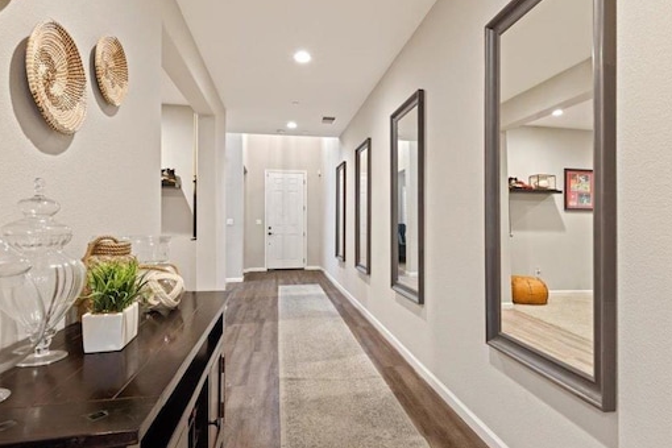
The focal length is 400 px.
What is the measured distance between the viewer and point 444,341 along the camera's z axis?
102 inches

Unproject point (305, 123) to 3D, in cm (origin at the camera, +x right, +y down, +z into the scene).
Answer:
(-47, -158, 621)

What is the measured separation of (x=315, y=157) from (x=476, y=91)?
7.88 meters

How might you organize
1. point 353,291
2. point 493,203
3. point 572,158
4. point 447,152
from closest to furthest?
1. point 572,158
2. point 493,203
3. point 447,152
4. point 353,291

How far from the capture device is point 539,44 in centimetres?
171

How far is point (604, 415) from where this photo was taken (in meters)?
1.32

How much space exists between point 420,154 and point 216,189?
9.20ft

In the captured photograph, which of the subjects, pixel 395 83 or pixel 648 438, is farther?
pixel 395 83

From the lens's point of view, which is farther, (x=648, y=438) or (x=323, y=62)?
(x=323, y=62)

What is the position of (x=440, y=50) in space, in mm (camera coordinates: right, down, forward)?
(717, -1182, 2667)

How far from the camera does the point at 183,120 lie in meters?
5.48

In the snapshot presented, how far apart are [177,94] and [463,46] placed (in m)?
3.88

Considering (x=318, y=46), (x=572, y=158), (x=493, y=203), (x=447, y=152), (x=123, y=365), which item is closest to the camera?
(x=123, y=365)

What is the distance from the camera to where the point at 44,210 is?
1.12 meters

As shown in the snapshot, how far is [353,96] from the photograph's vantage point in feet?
15.9

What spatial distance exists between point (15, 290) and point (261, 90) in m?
4.20

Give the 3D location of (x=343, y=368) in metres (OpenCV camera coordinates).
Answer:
(0.06, 1.16, 3.19)

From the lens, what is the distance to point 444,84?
2.60 metres

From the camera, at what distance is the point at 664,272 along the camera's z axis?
1.11 metres

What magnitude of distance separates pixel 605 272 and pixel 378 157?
3.17 metres

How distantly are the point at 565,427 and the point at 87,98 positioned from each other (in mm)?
2192

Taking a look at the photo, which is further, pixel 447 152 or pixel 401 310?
pixel 401 310

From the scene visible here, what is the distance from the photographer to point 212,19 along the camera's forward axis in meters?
3.03
